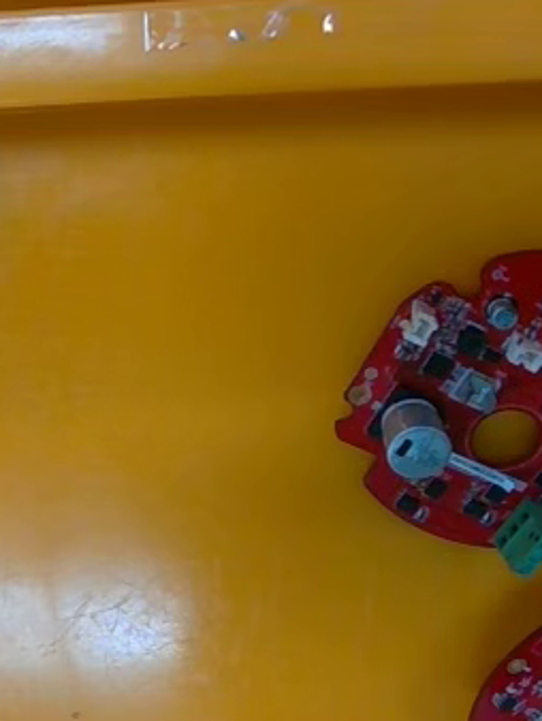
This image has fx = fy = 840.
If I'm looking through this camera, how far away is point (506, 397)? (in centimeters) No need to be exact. approx. 23 centimeters
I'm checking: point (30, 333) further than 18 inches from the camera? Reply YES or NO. NO
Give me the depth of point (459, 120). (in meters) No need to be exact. approx. 0.21 meters
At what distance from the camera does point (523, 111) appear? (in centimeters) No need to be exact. approx. 21 centimeters
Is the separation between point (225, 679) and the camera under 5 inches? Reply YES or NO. NO
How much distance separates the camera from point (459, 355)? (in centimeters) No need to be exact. approx. 22 centimeters
